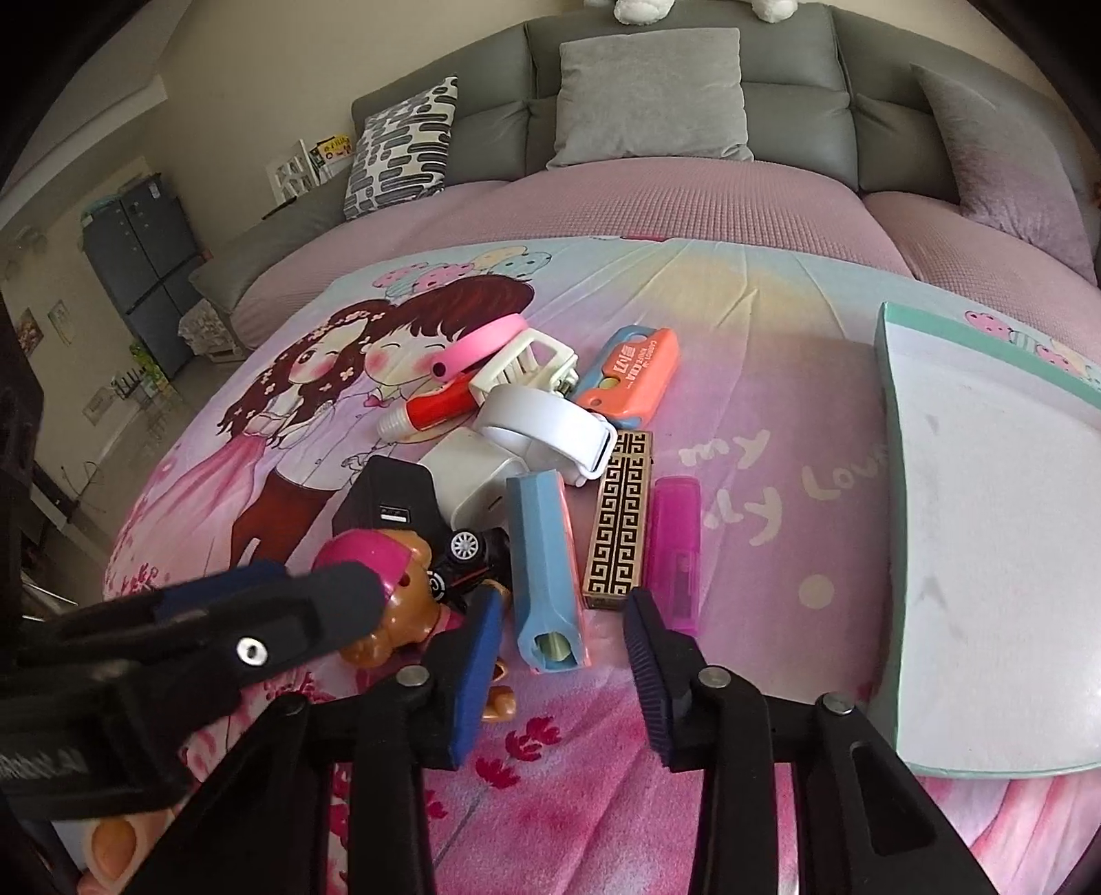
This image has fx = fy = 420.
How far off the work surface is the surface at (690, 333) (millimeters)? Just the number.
0
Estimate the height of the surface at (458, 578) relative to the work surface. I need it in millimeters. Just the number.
23
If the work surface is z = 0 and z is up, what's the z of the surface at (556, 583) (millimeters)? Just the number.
32
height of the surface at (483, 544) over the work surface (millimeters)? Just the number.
26
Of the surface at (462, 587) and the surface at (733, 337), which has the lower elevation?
surface at (733, 337)
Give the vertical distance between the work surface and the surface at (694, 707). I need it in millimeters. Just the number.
56
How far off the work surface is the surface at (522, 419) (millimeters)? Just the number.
38
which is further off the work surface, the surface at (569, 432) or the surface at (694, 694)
surface at (694, 694)
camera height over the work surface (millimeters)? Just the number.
144
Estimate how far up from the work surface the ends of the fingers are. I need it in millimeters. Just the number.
22
